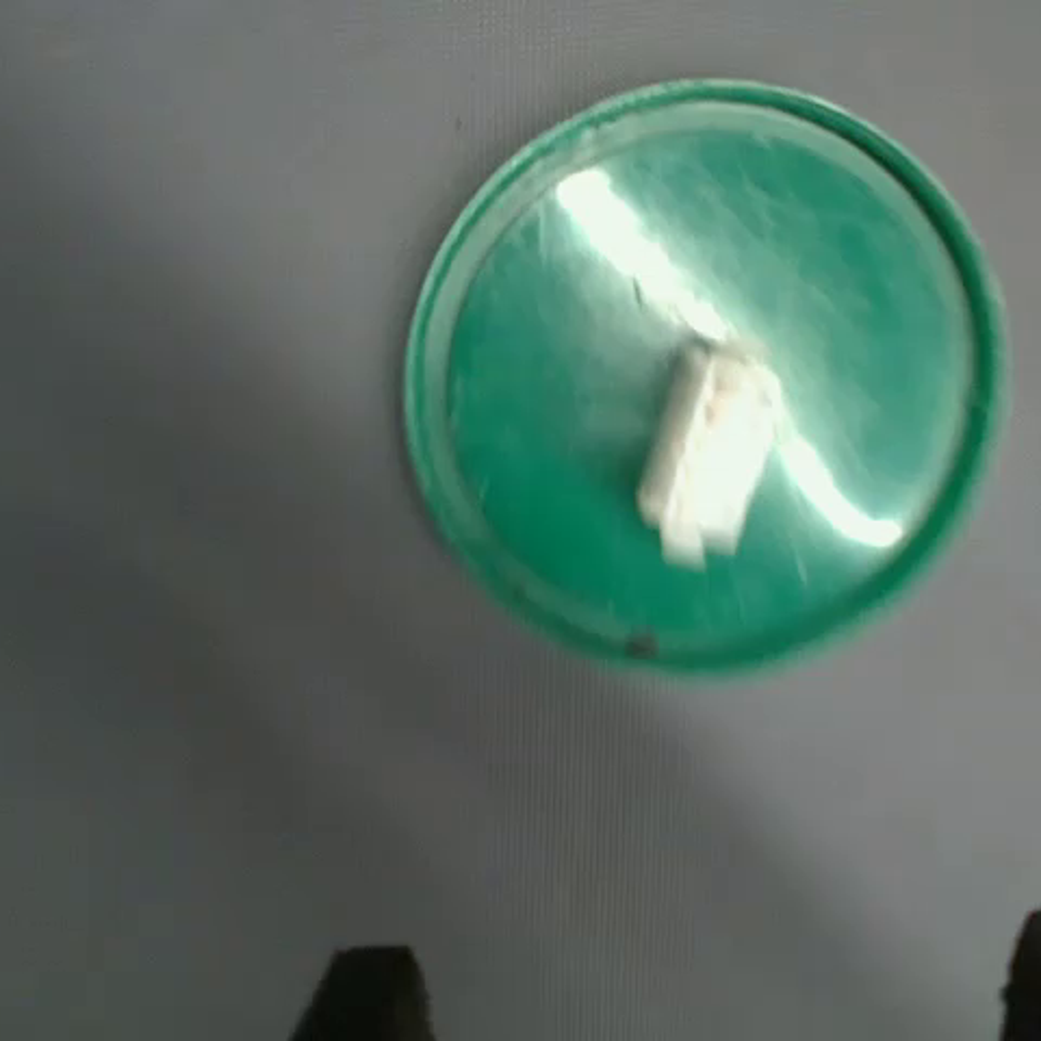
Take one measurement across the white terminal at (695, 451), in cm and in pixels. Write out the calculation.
Real span ≈ 1.7 cm
Opposite edges: (655, 439), (763, 473)
Apparent span = sqrt((763 - 655)^2 + (473 - 439)^2) = 113 px
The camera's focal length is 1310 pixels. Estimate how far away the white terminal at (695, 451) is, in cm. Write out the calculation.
Distance from the camera = focal length * real span / apparent span = 1310 * 1.7 / 113 = 19.7 cm
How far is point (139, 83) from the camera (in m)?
0.186
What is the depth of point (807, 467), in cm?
21.0
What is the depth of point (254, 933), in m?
0.211
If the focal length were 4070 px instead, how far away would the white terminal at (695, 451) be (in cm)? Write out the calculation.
Distance from the camera = focal length * real span / apparent span = 4070 * 1.7 / 113 = 61.2 cm
